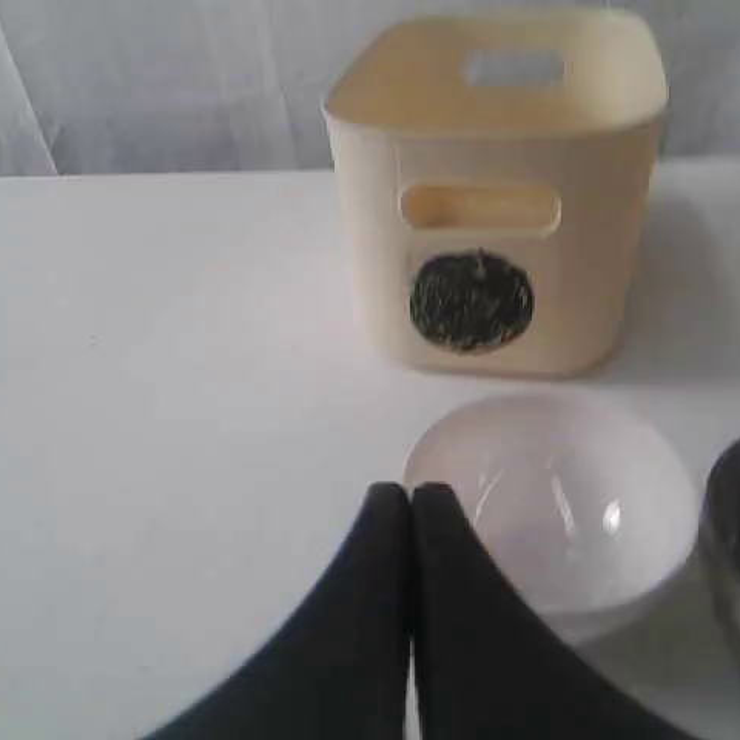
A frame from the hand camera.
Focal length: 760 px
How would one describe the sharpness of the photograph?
The photograph is somewhat blurry, with soft edges and little fine detail.
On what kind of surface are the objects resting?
The objects are resting on a plain white, flat surface.
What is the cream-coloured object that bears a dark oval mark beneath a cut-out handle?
A plastic storage bin
gripper-frame offset to the circle-marked bin @ x=497, y=184? No need to be exact.
45 mm right / 13 mm up / 264 mm forward
